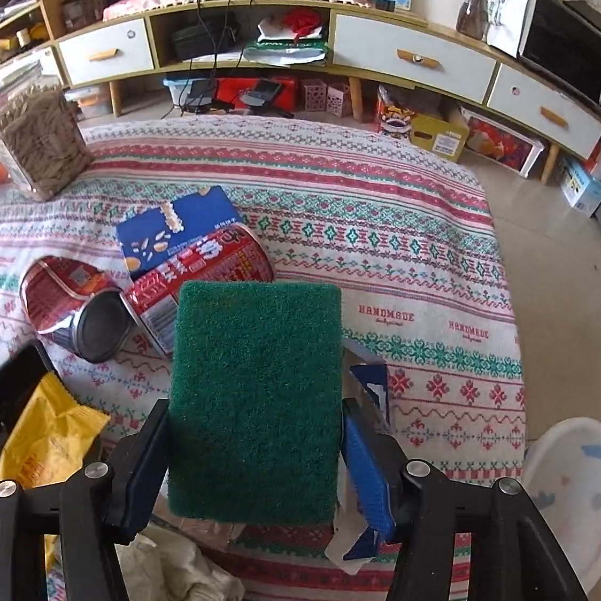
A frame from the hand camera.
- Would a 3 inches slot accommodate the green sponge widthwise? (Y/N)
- Y.
